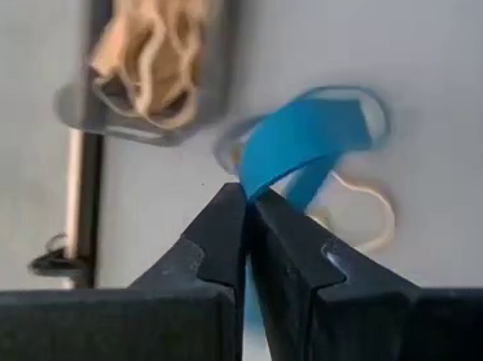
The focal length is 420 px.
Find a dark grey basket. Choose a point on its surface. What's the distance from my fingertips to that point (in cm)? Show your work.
Where the fingertips would meet: at (246, 205), depth ≈ 11.0 cm
Dark grey basket: at (78, 104), depth ≈ 36.5 cm
Ahead = object depth - fingertip depth = 36.5 - 11.0 = 25.5 cm
Right of the fingertips ≈ -12.2 cm
Down from the fingertips ≈ -4.4 cm
Total distance = √(ahead² + right² + down²) = √(25.5² + (-12.2)² + (-4.4)²) = 28.6 cm
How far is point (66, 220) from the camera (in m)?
0.472
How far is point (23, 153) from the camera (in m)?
1.659
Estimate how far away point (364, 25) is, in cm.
33.1
